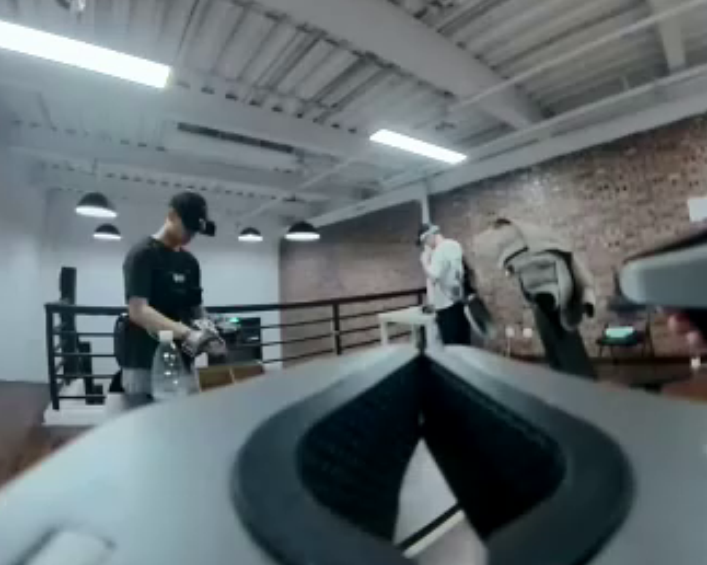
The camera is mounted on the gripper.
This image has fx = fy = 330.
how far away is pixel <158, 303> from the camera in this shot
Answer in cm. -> The depth is 140.4 centimetres.
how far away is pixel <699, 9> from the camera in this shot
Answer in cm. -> The depth is 104.9 centimetres.
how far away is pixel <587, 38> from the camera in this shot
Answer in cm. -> The depth is 175.9 centimetres.
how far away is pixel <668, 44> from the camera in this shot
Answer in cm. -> The depth is 132.4 centimetres.
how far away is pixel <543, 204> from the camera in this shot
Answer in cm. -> The depth is 326.0 centimetres.
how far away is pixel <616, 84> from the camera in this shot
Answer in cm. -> The depth is 235.0 centimetres.
